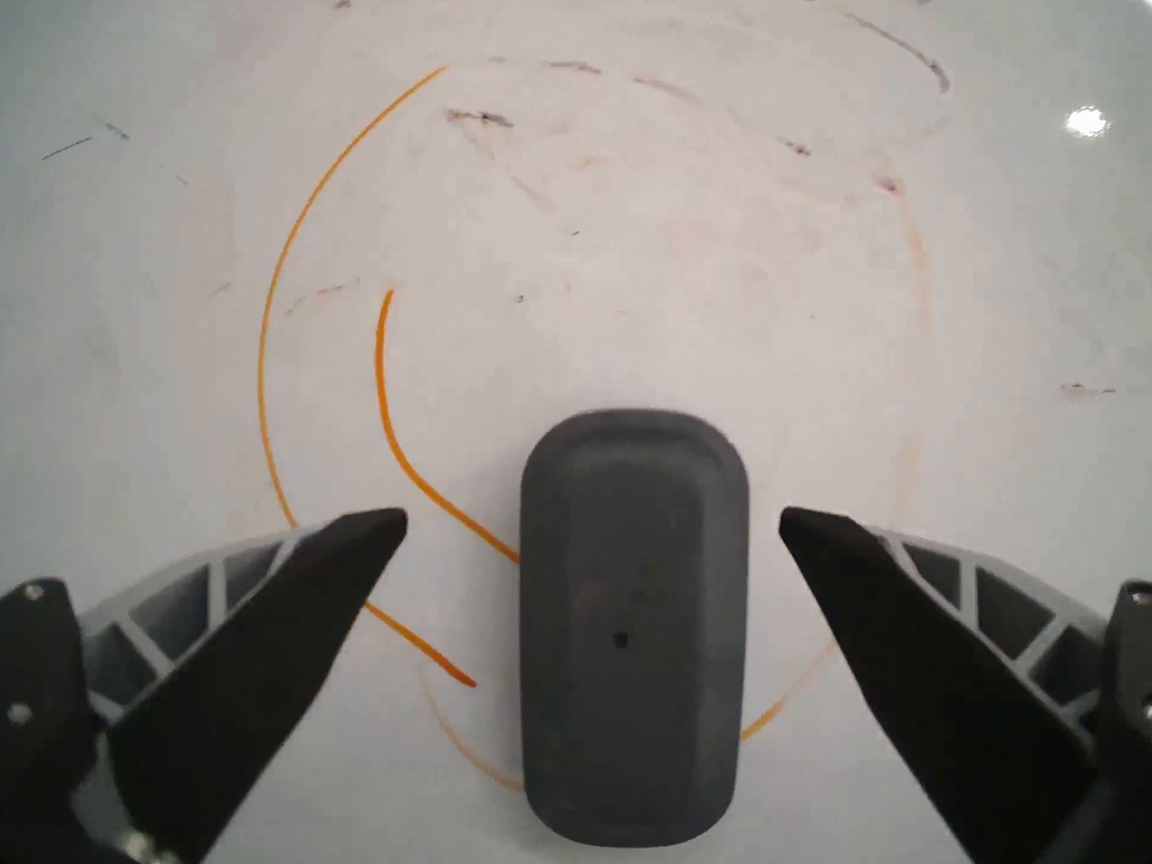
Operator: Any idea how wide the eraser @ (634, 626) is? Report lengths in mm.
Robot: 60 mm
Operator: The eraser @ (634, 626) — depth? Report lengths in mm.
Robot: 145 mm
